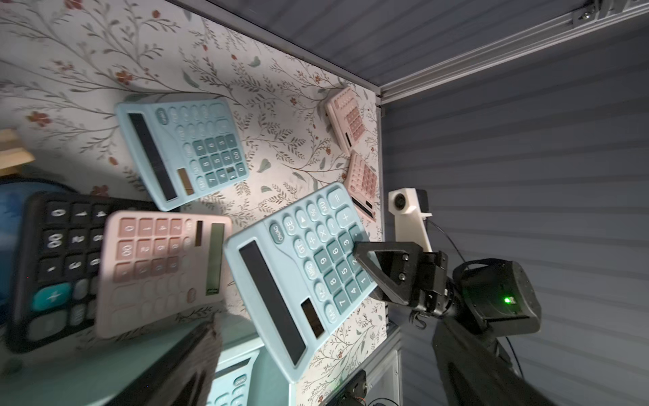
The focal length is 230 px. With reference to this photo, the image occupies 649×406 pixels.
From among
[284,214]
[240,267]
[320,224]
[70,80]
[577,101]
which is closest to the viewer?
[240,267]

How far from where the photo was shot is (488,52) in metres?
0.526

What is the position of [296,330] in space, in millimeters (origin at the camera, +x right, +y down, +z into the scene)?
(-21, 91, 174)

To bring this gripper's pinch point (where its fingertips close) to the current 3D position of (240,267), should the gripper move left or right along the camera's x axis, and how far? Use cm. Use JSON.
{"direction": "left", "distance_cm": 5.8}

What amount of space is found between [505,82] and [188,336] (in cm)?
71.4

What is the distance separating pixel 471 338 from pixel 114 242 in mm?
298

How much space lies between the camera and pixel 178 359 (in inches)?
2.89

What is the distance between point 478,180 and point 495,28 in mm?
306

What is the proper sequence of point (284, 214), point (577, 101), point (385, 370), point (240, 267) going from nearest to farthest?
1. point (240, 267)
2. point (284, 214)
3. point (577, 101)
4. point (385, 370)

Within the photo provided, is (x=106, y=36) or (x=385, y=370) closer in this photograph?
(x=106, y=36)

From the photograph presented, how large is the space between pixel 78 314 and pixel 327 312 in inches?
8.89

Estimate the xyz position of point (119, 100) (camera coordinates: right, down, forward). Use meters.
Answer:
(-0.245, -0.114, 0.273)

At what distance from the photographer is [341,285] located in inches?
8.41

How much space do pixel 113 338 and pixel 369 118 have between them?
0.646 meters

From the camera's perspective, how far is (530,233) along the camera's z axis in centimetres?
51.5

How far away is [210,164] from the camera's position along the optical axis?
32.6 cm

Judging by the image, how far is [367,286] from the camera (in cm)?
23.2

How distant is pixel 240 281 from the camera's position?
155mm

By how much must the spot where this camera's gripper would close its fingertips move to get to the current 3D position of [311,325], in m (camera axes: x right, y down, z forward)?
(-0.010, 0.043, 0.090)

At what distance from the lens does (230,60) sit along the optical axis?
0.366 meters

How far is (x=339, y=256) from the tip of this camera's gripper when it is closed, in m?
0.123

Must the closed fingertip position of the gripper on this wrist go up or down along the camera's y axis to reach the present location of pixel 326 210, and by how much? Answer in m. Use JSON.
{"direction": "up", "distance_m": 0.043}

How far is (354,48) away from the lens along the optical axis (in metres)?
0.509

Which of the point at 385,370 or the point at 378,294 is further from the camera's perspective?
the point at 385,370

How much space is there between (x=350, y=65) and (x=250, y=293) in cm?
58.1

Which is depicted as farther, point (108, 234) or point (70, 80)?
point (70, 80)

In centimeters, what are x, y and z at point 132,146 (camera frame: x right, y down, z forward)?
(-20.8, -5.7, 24.7)
